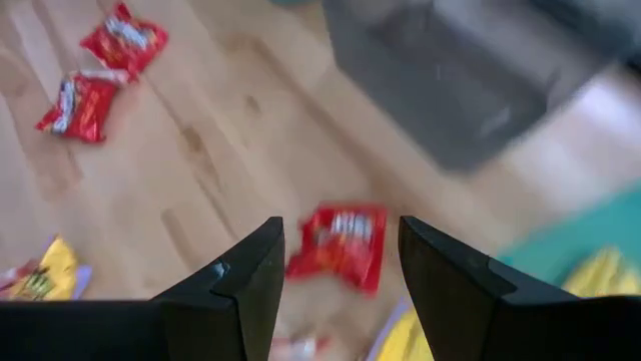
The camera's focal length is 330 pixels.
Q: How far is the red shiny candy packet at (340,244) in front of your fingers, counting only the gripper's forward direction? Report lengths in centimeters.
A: 11.1 centimeters.
